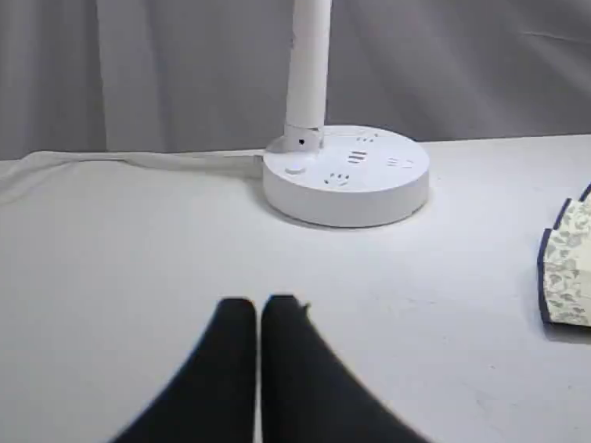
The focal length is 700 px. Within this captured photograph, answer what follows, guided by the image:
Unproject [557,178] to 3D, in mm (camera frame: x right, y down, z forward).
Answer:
(232, -39, 647)

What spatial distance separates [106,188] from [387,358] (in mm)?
318

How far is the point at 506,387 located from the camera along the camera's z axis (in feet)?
1.36

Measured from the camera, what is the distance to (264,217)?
1.914 feet

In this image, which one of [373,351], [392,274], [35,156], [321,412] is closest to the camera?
[321,412]

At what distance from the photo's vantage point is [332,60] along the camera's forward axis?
142.3cm

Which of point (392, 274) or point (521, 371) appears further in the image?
point (392, 274)

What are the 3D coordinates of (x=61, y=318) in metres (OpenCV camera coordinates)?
(-0.155, 0.064, 0.463)

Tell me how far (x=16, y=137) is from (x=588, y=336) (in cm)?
122.1

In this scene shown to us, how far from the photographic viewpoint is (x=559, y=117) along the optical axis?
155.9 cm

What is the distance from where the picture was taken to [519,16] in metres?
1.46

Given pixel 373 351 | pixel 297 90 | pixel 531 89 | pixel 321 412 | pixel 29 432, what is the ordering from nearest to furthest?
pixel 321 412 < pixel 29 432 < pixel 373 351 < pixel 297 90 < pixel 531 89

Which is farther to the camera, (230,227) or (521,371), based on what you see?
(230,227)

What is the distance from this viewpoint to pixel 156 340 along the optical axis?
1.463 ft

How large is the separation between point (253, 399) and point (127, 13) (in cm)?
127.4

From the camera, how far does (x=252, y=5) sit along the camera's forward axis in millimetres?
1309

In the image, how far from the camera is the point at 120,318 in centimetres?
46.4

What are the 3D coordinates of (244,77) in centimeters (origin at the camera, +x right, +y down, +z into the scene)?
(-9.9, -28.1, 136.3)

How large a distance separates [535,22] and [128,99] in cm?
83.8

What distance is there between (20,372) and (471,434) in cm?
25.7

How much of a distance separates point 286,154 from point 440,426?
293 mm

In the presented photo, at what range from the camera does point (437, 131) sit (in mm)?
1533

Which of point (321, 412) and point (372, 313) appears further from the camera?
point (372, 313)
